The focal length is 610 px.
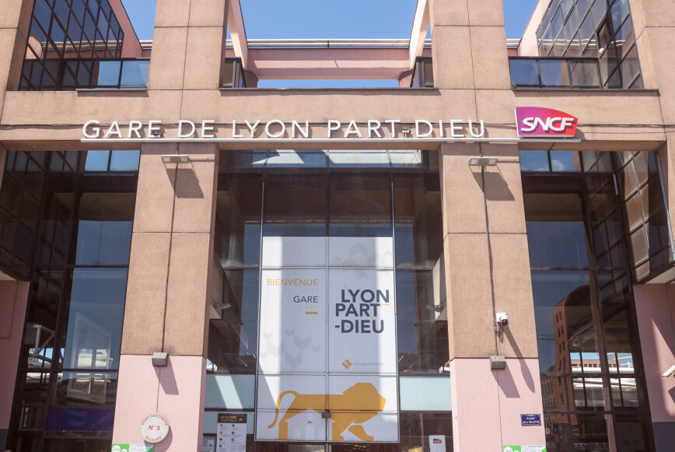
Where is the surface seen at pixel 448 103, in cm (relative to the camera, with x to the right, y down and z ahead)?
(290, -322, 1580)

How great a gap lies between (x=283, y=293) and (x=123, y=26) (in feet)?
42.8

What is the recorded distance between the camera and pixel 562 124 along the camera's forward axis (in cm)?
1544

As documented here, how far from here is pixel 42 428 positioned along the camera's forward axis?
16.5 metres

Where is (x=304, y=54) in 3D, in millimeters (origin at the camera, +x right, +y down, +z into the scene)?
(-1278, -6653, 23361)

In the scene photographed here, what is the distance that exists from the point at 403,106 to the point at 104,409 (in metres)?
11.5

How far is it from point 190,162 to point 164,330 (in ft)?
13.8

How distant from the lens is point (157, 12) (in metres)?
16.6

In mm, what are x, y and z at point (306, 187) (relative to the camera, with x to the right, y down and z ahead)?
(-950, -1152, 18278)

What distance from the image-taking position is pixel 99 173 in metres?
18.8

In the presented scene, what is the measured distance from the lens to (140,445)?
13385mm

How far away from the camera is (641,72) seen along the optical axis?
643 inches

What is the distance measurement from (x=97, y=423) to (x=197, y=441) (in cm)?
465

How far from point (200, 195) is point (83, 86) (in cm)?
700

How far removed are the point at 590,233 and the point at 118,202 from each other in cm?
1433

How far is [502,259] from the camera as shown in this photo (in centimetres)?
1460

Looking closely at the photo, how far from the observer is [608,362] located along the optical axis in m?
17.0

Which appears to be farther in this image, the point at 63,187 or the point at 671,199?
the point at 63,187

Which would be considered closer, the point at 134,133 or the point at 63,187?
the point at 134,133

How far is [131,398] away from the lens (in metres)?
13.6
